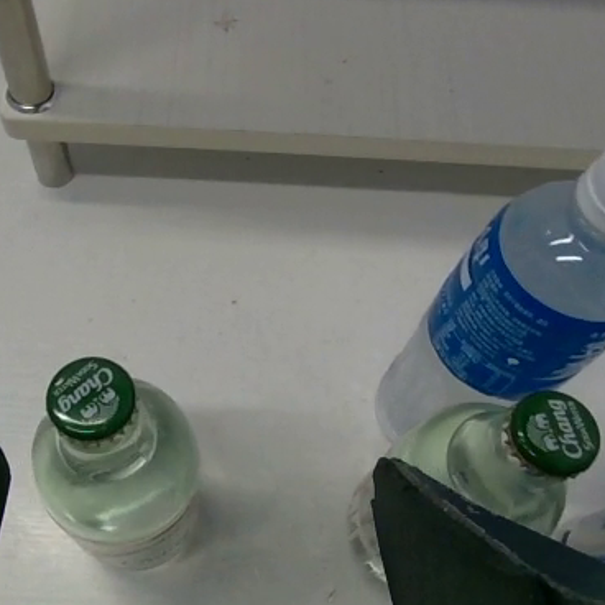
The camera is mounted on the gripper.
line length the green cap at column 92, row 390 to the metal leg at column 12, row 18 ... 9.2 inches
farther object (the green cap at column 92, row 390 | the metal leg at column 12, row 18) ... the metal leg
the green cap at column 92, row 390 width estimate ... 1.0 inches
